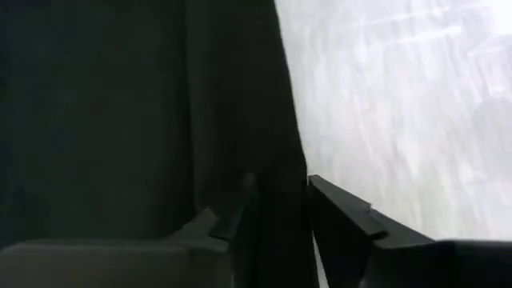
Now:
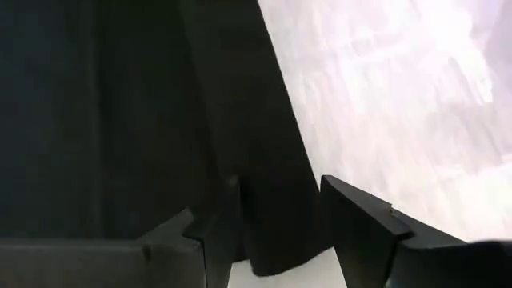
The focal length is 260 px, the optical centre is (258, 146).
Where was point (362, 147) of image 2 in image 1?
[443, 107]
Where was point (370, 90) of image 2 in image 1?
[463, 34]
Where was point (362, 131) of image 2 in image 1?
[445, 87]
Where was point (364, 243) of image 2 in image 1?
on the gripper
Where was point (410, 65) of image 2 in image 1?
out of view
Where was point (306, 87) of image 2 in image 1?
[376, 25]
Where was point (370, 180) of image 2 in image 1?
[449, 149]
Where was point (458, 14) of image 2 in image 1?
out of view
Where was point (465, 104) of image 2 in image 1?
out of view
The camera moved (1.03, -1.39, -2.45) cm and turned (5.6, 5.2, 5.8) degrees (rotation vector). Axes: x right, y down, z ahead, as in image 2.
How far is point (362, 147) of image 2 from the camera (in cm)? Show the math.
Match in image 1: (443, 107)
Lens distortion: small
Without the rotation = (443, 107) rotated by (-5.6, -5.2, -5.8) degrees = (404, 118)
Disparity in x = 404 - 362 = 42 px
Pixels from centre = 404 - 258 = 146 px
Depth = (focal length * move right - pixels from centre * move ahead) / disparity = (260 * 1.03 - 146 * (-2.45)) / 42 = (267.8 - (-357.7)) / 42 = 625.5 / 42 = 14.9 cm
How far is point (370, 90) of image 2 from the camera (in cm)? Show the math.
Match in image 1: (463, 34)
Lens distortion: small
Without the rotation = (463, 34) rotated by (-5.6, -5.2, -5.8) degrees = (411, 52)
Disparity in x = 411 - 370 = 41 px
Pixels from centre = 411 - 258 = 153 px
Depth = (focal length * move right - pixels from centre * move ahead) / disparity = (260 * 1.03 - 153 * (-2.45)) / 41 = (267.8 - (-374.85)) / 41 = 642.65 / 41 = 15.7 cm
